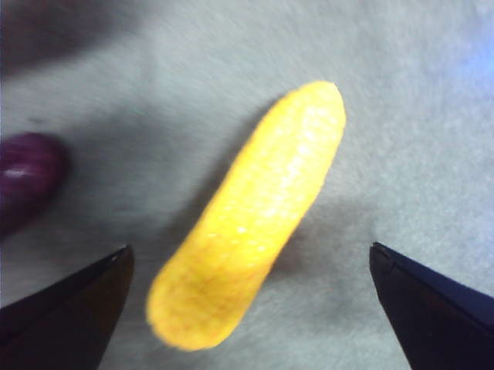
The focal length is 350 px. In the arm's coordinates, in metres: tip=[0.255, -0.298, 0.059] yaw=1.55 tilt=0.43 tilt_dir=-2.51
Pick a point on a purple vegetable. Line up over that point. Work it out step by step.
Purple vegetable: pixel (35, 163)
Spot straight below the gripper: (264, 247)
Offset right in the image ≈ -0.118 m
Offset up in the image ≈ 0.038 m
Image right, in the arm's axes = (cos(yaw), sin(yaw)) = (cos(1.55), sin(1.55)) = (0.021, 1.000)
Image up, in the arm's axes = (-sin(yaw), cos(yaw)) = (-1.000, 0.021)
Move = offset right · image right + offset up · image up = -0.118 · (0.021, 1.000) + 0.038 · (-1.000, 0.021) = (-0.040, -0.117) m
New position = tip + move = (0.255, -0.298) + (-0.040, -0.117) = (0.215, -0.415) m
Distance to move = √((-0.040)² + (-0.117)²) = 0.124 m
Lined up before moving (within 0.02 m)? 0.124 ≥ 0.02, so no
